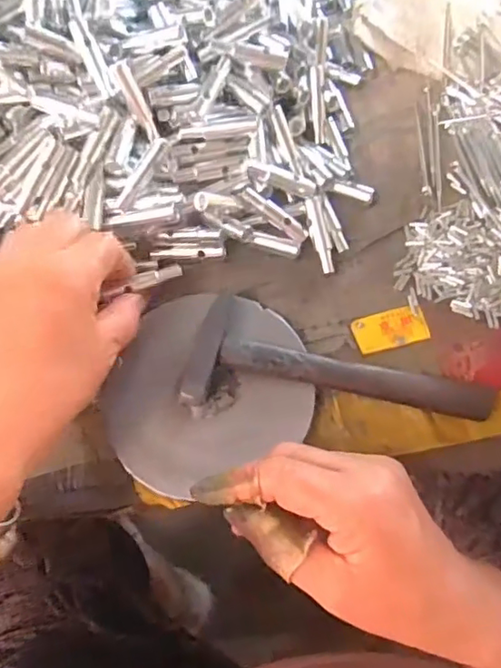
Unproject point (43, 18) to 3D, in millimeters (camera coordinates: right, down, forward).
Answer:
(-129, -196, 369)

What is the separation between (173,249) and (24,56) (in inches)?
5.82

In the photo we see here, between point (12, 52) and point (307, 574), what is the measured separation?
35.0 centimetres

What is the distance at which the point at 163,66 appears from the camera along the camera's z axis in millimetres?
375

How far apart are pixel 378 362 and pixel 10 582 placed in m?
0.31

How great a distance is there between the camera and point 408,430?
337 mm

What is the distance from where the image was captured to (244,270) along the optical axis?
1.261ft

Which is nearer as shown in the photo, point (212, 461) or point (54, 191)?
point (212, 461)

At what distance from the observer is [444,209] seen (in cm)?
39.4

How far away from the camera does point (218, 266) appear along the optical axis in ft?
1.26

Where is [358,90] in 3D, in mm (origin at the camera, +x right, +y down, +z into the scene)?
(82, -184, 445)

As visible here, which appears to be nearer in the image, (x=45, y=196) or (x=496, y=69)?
(x=45, y=196)

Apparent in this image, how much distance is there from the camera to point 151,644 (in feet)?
1.54

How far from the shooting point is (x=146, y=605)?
1.595 feet

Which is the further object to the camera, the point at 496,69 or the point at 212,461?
the point at 496,69

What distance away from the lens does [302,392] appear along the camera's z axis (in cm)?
34.0

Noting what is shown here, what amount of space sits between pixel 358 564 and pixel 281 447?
0.221ft

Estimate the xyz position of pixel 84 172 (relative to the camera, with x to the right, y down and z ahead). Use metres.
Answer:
(-0.105, -0.102, 0.370)

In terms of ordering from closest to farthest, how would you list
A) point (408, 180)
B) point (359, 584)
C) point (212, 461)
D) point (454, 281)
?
point (359, 584), point (212, 461), point (454, 281), point (408, 180)

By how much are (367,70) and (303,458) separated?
0.31 metres

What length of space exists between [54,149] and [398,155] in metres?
0.23

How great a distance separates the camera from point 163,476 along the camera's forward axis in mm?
330

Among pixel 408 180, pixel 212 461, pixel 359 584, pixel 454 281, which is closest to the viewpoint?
pixel 359 584
